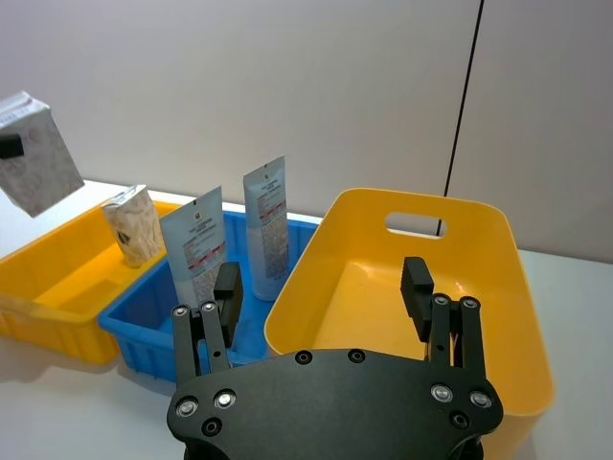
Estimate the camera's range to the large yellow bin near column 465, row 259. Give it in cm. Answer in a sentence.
From where the picture was taken, the large yellow bin near column 465, row 259 is about 45 cm away.
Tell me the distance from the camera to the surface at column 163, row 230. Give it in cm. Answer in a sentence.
The estimated depth of the surface at column 163, row 230 from the camera is 29 cm.
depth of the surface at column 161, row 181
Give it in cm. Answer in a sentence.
The z-distance from the camera to the surface at column 161, row 181 is 74 cm.
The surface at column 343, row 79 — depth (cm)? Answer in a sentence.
The surface at column 343, row 79 is at a depth of 52 cm.
